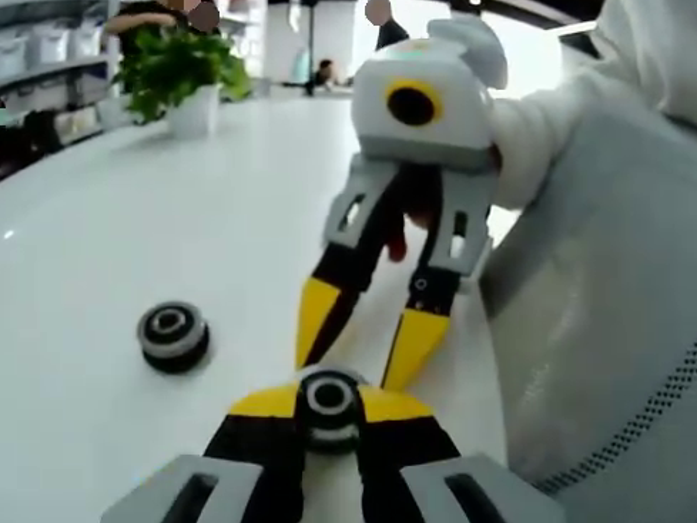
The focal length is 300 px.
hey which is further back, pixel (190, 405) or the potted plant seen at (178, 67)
The potted plant seen at (178, 67), I'd say.
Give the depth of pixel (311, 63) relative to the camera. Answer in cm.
Estimated at 169.8 cm.
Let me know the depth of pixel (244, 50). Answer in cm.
Looks like 312.9 cm.
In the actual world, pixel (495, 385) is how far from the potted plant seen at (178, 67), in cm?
roughly 76.3 cm
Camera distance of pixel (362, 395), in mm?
Estimated at 106 mm.
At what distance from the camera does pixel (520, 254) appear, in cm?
I'd say 21.7 cm.
